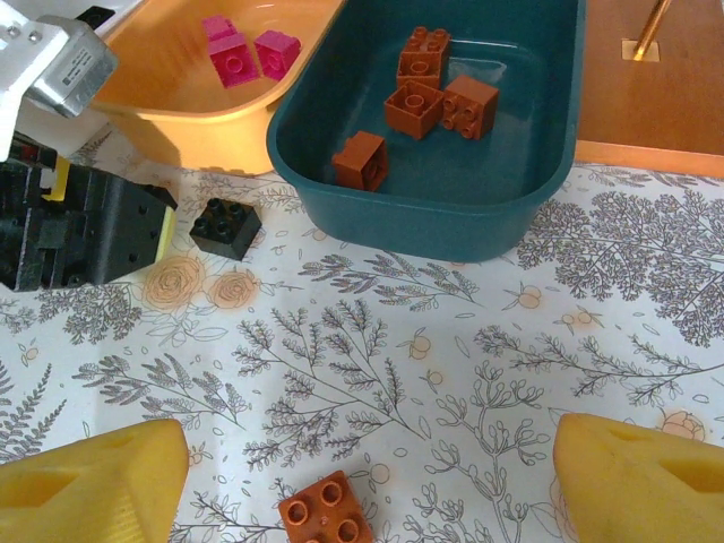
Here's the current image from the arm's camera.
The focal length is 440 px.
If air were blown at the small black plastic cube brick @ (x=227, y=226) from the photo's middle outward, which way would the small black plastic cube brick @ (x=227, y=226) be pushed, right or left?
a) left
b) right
a
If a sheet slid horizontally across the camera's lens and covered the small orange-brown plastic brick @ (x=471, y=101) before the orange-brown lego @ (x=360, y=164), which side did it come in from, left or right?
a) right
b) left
a
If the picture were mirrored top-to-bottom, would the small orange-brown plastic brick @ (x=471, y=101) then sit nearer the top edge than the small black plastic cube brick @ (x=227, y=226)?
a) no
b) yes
a
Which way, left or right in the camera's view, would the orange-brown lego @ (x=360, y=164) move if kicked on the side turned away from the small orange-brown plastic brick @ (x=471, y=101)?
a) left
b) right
b
